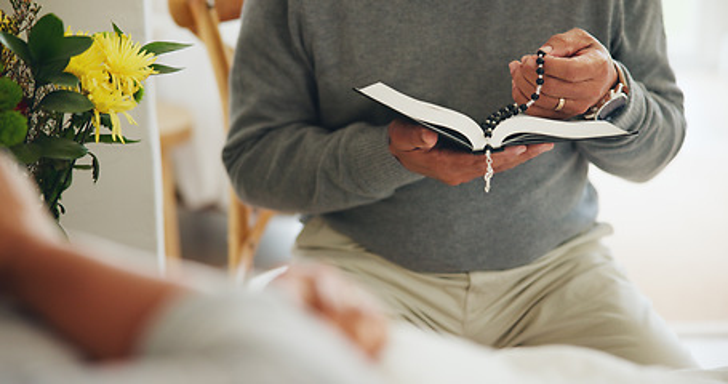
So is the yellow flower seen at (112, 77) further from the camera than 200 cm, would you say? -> no
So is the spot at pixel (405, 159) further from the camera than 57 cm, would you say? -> yes
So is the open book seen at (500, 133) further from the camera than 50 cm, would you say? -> yes
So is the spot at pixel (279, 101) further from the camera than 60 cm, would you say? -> yes
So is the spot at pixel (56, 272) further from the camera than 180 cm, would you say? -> no
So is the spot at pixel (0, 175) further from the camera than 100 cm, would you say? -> no
